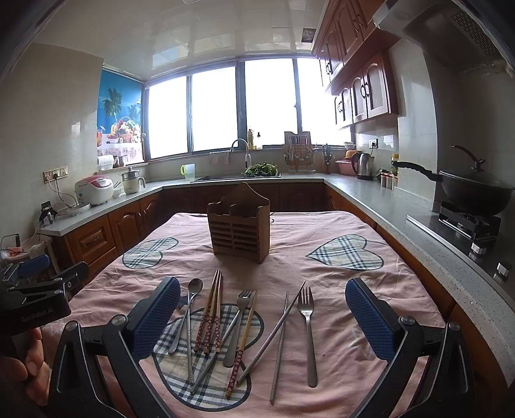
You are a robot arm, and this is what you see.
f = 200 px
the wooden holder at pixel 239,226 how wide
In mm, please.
Something like 159mm.
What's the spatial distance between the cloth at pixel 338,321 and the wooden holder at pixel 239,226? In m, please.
Somewhere around 0.303m.
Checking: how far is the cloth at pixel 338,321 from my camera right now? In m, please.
Approximately 0.271m.
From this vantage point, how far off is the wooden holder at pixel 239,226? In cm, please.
About 46.9cm from the camera.
